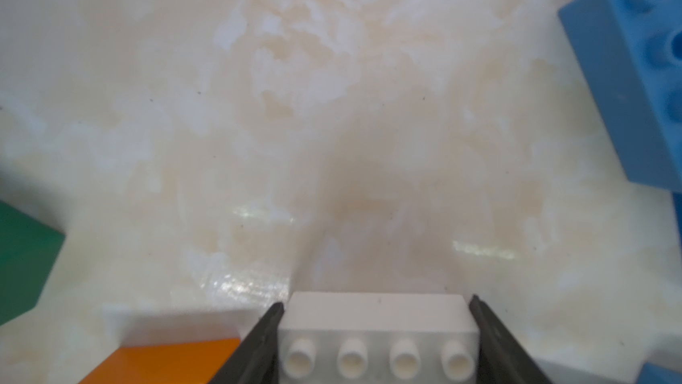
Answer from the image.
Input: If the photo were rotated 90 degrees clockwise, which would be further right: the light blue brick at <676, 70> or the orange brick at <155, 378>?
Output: the light blue brick
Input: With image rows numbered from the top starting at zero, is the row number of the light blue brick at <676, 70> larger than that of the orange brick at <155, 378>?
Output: no
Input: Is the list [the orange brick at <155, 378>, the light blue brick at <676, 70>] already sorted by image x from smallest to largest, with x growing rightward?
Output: yes
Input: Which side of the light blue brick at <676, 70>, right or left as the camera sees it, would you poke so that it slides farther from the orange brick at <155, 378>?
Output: left
